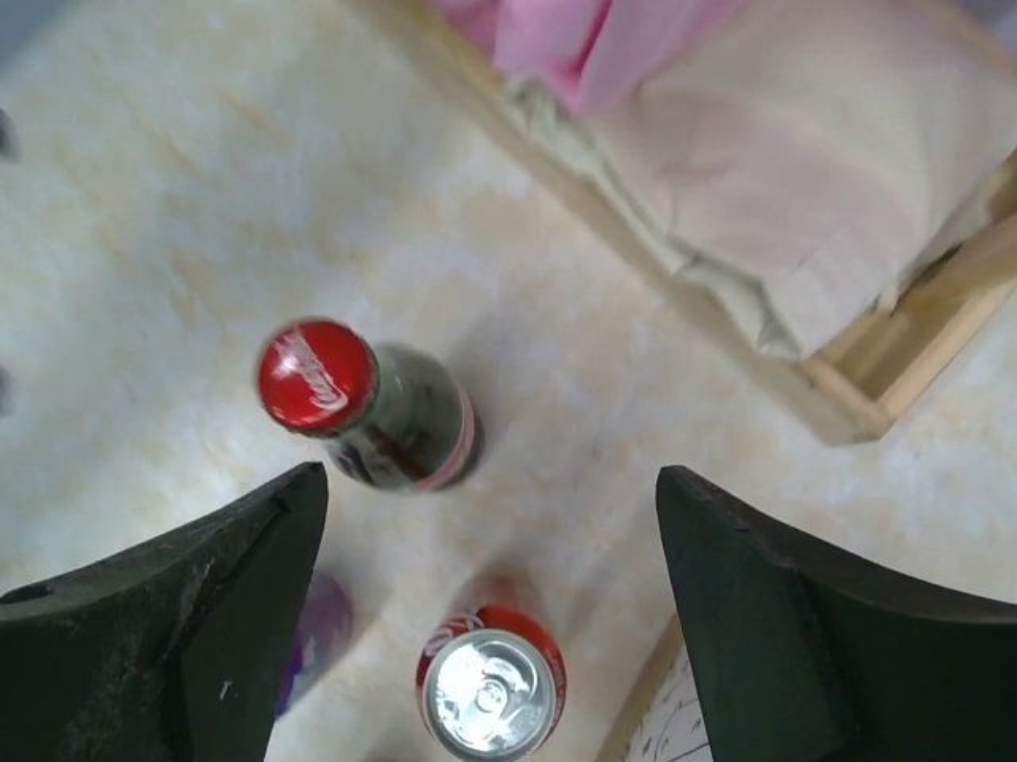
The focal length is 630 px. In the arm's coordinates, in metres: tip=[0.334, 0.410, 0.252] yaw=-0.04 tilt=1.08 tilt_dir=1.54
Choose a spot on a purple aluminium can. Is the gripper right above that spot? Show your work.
Purple aluminium can: at (323, 635)
Spot straight below the gripper: (499, 498)
Gap right in the image: about -0.086 m
Gap up in the image: about -0.070 m
Image right, in the arm's axes = (cos(yaw), sin(yaw)) = (cos(-0.04), sin(-0.04)) = (0.999, -0.040)
Image up, in the arm's axes = (-sin(yaw), cos(yaw)) = (0.040, 0.999)
Move = gap right * image right + gap up * image up = -0.086 * (0.999, -0.040) + (-0.070) * (0.040, 0.999) = (-0.089, -0.066) m
New position = tip + move = (0.334, 0.410) + (-0.089, -0.066) = (0.245, 0.344) m
Length of the move = sqrt((-0.089)^2 + (-0.066)^2) = 0.111 m
Lined up (within 0.02 m)? 0.111 >= 0.02, so no
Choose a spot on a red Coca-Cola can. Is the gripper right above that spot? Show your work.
Red Coca-Cola can: at (493, 681)
Spot straight below the gripper: (499, 498)
Gap right in the image: about -0.001 m
Gap up in the image: about -0.077 m
Image right, in the arm's axes = (cos(yaw), sin(yaw)) = (cos(-0.04), sin(-0.04)) = (0.999, -0.040)
Image up, in the arm's axes = (-sin(yaw), cos(yaw)) = (0.040, 0.999)
Move = gap right * image right + gap up * image up = -0.001 * (0.999, -0.040) + (-0.077) * (0.040, 0.999) = (-0.004, -0.077) m
New position = tip + move = (0.334, 0.410) + (-0.004, -0.077) = (0.330, 0.333) m
Length of the move = sqrt((-0.004)^2 + (-0.077)^2) = 0.077 m
Lined up (within 0.02 m)? 0.077 >= 0.02, so no
